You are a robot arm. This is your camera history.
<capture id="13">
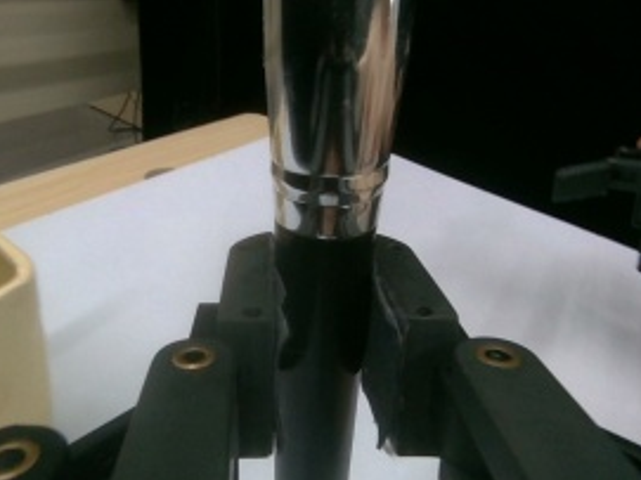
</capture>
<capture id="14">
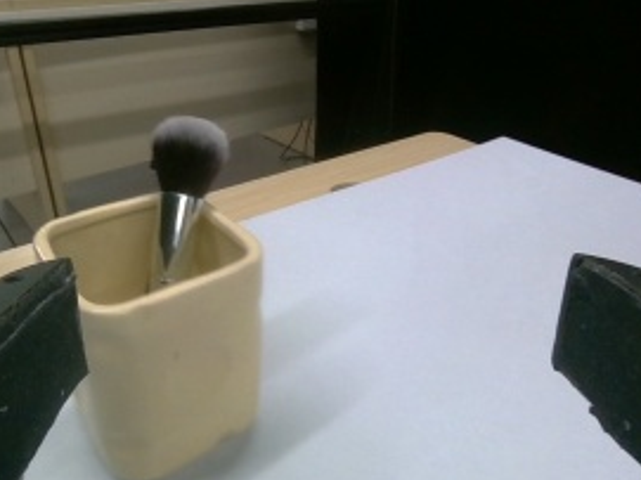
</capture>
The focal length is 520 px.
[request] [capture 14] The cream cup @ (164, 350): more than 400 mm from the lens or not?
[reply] no
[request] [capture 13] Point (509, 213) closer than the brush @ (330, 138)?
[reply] no
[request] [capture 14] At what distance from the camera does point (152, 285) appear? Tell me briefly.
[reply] The range from the camera to point (152, 285) is 234 mm.
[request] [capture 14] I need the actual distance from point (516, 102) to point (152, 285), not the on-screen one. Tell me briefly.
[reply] A straight line from point (516, 102) to point (152, 285) would be 1178 mm long.
